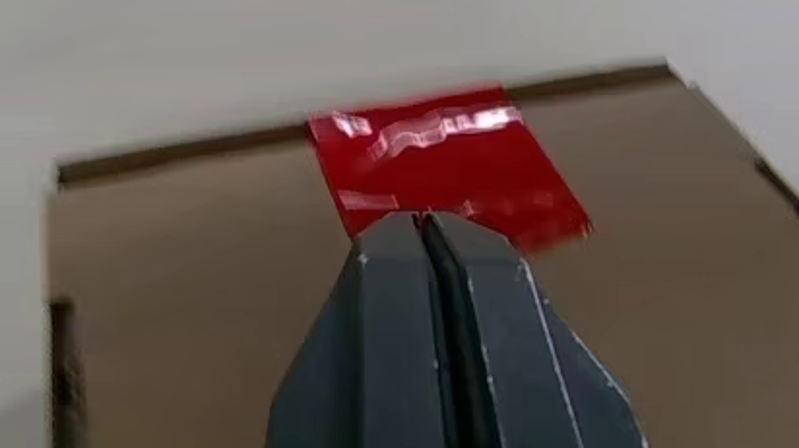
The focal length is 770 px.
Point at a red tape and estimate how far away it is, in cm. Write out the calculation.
Location: (443, 165)
Opposite edges: (334, 198), (551, 164)
Apparent span = √((551 - 334)² + (198 - 164)²) = 220 px
Real span ≈ 4.1 cm
Depth = focal length · real span / apparent span = 770 · 4.1 / 220 = 14.3 cm
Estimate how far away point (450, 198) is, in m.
0.138
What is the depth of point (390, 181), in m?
0.142
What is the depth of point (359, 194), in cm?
13.9
